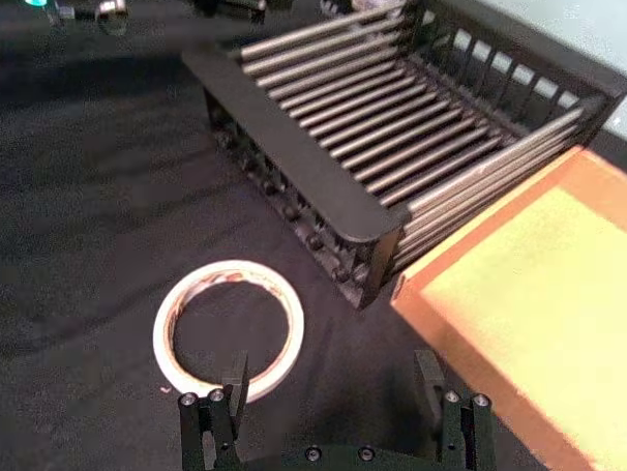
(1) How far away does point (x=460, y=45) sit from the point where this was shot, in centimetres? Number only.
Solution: 39.2
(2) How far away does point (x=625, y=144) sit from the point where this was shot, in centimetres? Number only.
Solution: 38.3
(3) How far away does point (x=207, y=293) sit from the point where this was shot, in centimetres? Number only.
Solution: 27.9
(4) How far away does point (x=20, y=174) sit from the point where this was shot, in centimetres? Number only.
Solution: 34.4
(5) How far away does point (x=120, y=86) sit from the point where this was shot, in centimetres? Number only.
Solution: 42.6
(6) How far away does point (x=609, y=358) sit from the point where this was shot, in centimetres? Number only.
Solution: 25.4
